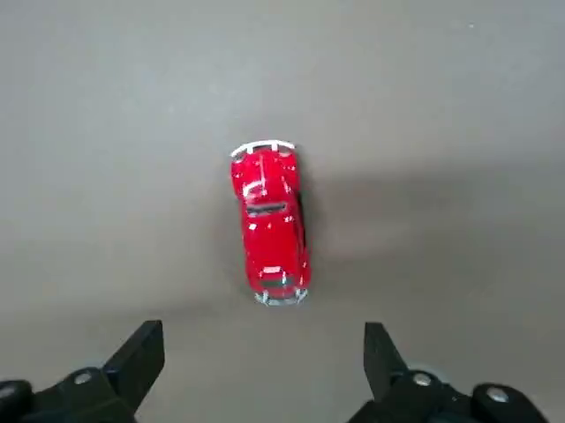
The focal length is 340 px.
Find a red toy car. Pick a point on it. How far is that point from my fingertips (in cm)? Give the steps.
Where the fingertips would meet: pixel (265, 327), depth ≈ 15.6 cm
Red toy car: pixel (266, 178), depth ≈ 21.0 cm
Ahead = object depth - fingertip depth = 21.0 - 15.6 = 5.4 cm
Right of the fingertips ≈ -0.3 cm
Down from the fingertips ≈ -7.4 cm
Straight-line distance = √(ahead² + right² + down²) = √(5.4² + (-0.3)² + (-7.4)²) = 9.2 cm
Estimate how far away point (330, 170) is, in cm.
23.5
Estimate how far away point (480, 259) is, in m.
0.244
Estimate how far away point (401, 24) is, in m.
0.215
